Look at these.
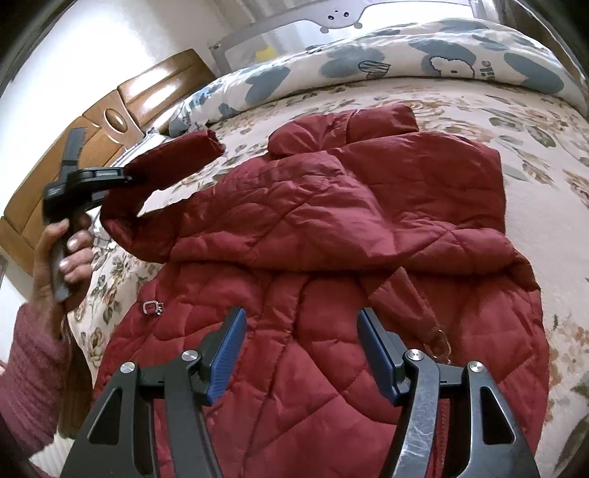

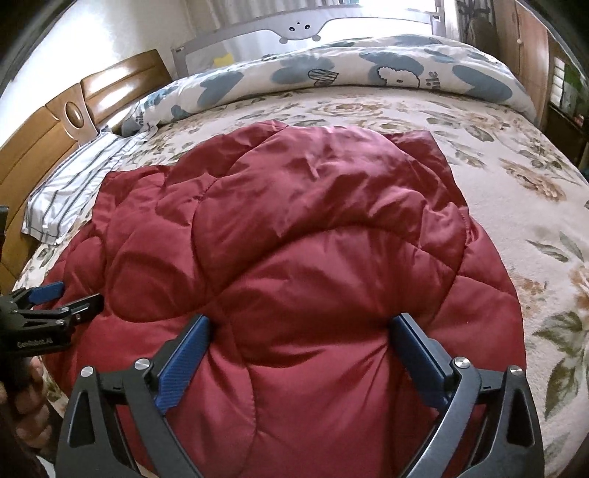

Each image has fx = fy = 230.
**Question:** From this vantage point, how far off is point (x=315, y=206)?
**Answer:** ~11.6 cm

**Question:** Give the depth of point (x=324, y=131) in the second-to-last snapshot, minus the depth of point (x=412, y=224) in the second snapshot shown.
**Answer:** 22.1 cm

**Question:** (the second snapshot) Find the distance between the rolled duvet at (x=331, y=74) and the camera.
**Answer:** ~59.3 cm

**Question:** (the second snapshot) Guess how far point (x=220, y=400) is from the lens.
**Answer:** ~8.2 cm

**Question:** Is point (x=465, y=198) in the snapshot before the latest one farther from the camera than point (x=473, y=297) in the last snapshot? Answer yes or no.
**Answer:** Yes

